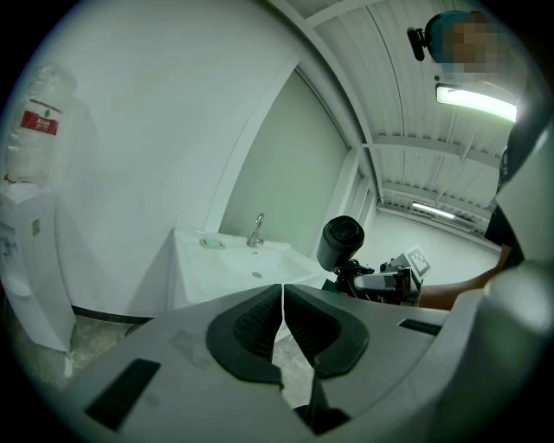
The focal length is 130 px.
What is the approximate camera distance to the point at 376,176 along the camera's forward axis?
104.27 inches

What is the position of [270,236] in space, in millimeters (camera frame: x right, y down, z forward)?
(-79, 158, 1290)

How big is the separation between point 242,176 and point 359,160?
2225 mm

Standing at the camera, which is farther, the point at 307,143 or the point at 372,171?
the point at 372,171

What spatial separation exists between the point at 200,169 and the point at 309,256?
188.7cm

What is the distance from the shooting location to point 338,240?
0.210 meters

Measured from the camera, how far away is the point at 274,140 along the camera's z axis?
99.8cm

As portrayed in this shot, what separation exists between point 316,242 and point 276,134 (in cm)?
161.3

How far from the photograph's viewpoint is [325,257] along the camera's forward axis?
0.809 feet

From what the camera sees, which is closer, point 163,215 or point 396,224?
point 163,215

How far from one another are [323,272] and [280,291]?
3.156 feet

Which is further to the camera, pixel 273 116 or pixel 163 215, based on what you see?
pixel 273 116

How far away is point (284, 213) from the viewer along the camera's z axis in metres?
1.334

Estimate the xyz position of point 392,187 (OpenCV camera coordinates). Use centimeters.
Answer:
(315.4, -93.0, 287.9)

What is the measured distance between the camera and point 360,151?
1.915 meters

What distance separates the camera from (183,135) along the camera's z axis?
1.612ft

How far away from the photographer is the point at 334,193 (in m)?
1.984
